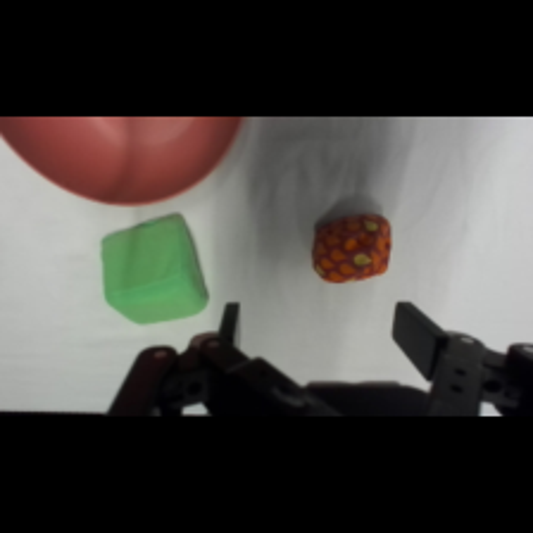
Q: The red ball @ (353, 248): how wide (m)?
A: 0.063 metres
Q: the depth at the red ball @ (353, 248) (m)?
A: 0.234 metres
